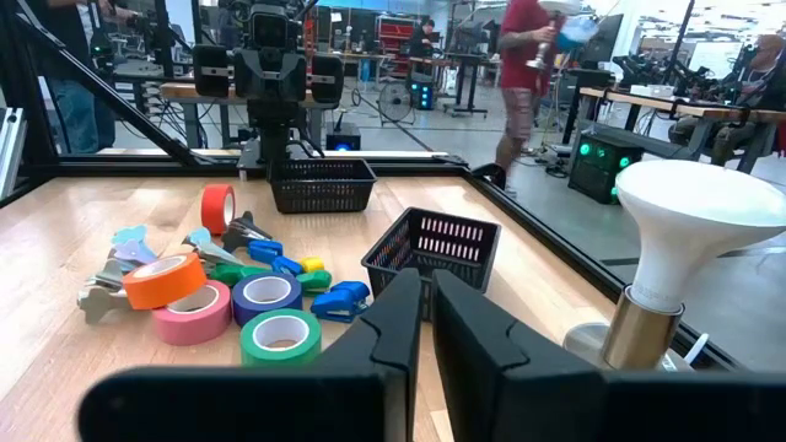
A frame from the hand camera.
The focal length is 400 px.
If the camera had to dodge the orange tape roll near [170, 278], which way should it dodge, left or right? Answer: right
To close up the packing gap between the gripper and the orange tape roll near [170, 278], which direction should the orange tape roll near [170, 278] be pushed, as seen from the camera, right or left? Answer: right
